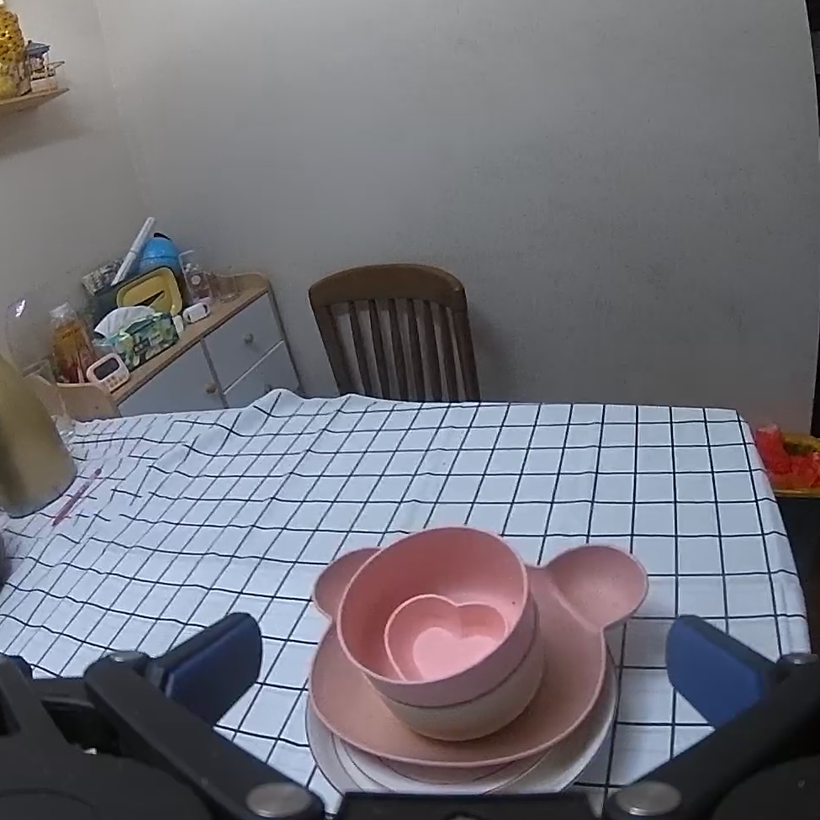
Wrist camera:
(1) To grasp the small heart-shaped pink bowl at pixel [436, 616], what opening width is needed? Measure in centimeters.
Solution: 11.3 cm
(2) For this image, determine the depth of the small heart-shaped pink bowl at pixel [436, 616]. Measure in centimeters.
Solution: 38.7 cm
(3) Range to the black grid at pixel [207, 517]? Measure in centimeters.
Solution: 67.4 cm
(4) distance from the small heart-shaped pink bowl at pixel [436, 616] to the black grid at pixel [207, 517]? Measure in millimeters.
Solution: 401 mm
